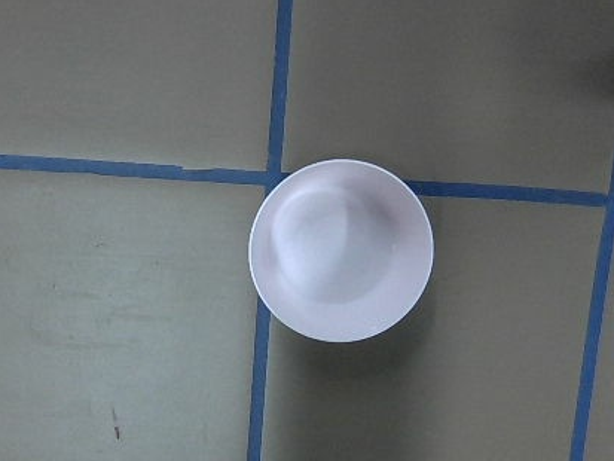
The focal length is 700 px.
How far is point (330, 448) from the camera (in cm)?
52.2
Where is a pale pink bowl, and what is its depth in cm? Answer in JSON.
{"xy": [341, 250], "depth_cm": 48.7}
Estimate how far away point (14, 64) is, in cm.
46.9
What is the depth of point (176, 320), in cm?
50.2
